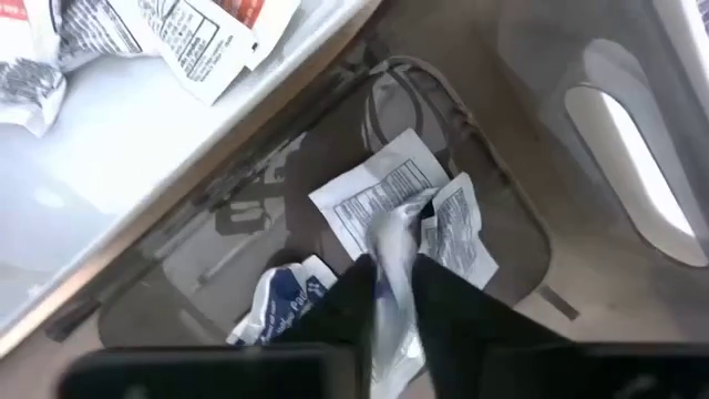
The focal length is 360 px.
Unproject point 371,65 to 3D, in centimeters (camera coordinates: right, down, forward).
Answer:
(0.5, -4.9, 12.8)

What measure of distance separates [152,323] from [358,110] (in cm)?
12.0

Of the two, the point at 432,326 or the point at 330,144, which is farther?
the point at 330,144

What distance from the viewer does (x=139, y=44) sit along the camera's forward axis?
0.111 metres

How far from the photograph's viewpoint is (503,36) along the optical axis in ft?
0.425

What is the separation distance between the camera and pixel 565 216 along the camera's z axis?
0.505ft

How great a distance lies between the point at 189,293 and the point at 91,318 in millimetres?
40

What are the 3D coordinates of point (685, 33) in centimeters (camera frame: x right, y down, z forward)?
(5.7, -2.9, 6.1)

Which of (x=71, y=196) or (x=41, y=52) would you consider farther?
(x=71, y=196)

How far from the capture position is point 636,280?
0.168 m

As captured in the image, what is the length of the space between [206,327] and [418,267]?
0.340ft

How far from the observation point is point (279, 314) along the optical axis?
0.457ft

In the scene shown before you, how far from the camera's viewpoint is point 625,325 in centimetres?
17.4

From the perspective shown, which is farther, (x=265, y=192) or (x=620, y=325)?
(x=620, y=325)

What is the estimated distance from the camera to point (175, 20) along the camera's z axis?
4.10 inches

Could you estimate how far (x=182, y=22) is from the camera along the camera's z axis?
10.4 cm

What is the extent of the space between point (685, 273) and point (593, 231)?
0.187 ft
